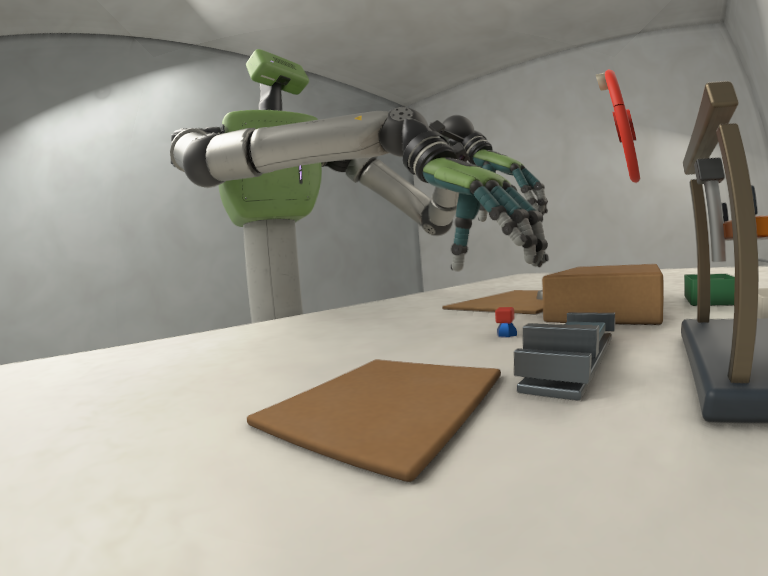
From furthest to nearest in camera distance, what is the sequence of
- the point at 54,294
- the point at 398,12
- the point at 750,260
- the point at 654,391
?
the point at 398,12 > the point at 54,294 > the point at 654,391 > the point at 750,260

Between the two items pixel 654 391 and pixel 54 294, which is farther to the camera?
pixel 54 294

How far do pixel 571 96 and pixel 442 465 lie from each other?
9.656 ft

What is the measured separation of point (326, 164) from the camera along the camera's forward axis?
0.970 metres

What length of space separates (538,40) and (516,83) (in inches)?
18.92

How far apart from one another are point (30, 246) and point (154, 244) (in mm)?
792

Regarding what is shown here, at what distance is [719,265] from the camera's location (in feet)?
5.039

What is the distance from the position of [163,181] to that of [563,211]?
2815mm

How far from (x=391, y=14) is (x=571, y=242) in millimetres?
2114

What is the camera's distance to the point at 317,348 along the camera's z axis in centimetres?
44.2

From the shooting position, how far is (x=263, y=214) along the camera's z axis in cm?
79.8

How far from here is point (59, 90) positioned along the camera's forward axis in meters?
1.113

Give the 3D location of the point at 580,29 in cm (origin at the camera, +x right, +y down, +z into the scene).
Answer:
(148.0, -194.7, 174.4)

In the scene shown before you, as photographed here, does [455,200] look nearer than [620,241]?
Yes

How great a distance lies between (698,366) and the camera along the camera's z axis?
160 millimetres

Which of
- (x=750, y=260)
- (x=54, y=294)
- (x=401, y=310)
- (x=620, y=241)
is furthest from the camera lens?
(x=620, y=241)

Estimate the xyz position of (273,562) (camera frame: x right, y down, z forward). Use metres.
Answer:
(-0.040, 0.099, 0.091)

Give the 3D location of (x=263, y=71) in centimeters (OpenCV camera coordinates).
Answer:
(-32.3, -58.1, 74.9)

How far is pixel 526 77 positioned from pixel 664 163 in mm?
1353

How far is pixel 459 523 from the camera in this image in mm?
109

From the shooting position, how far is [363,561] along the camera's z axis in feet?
0.305

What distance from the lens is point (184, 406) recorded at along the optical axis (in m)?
0.242

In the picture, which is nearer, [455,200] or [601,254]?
[455,200]
